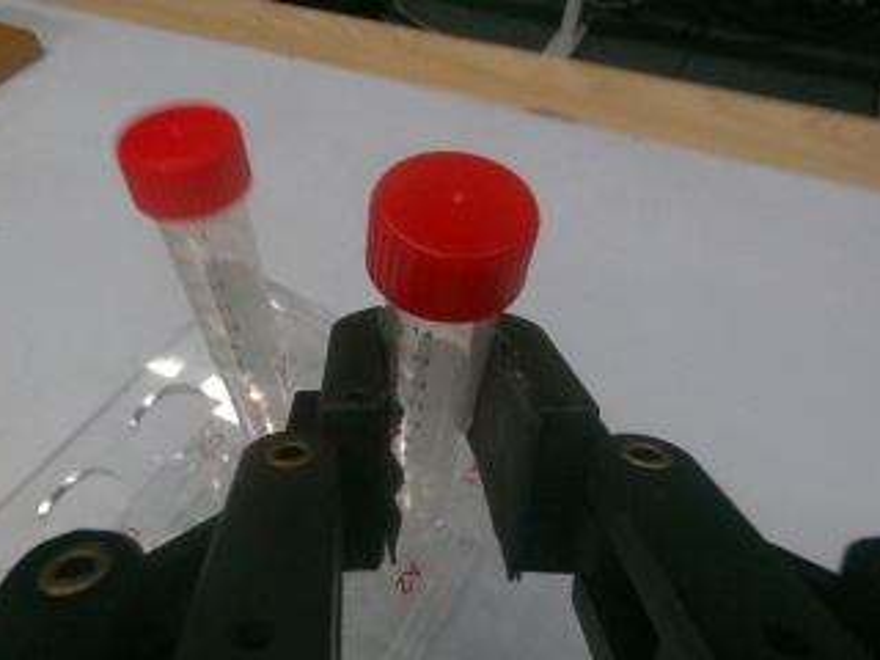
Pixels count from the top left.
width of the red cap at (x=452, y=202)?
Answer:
1.6 centimetres
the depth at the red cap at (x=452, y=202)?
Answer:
5.9 centimetres
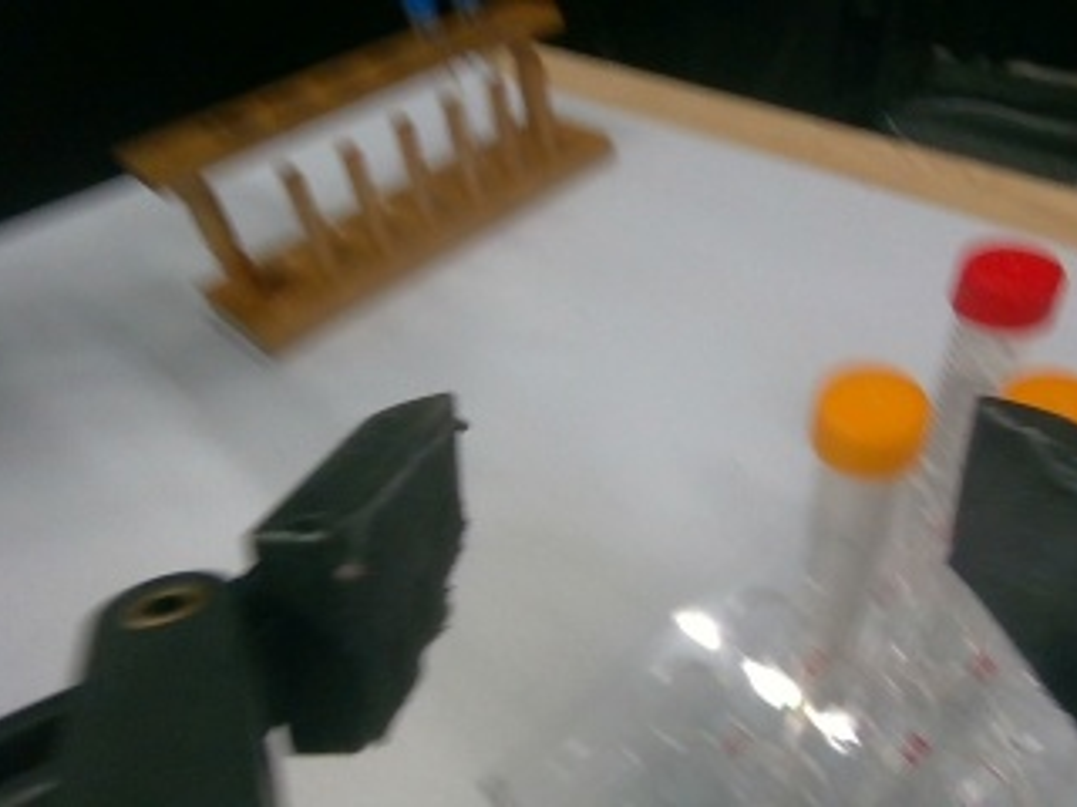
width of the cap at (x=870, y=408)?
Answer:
1.9 centimetres
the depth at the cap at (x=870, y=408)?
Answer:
13.2 centimetres
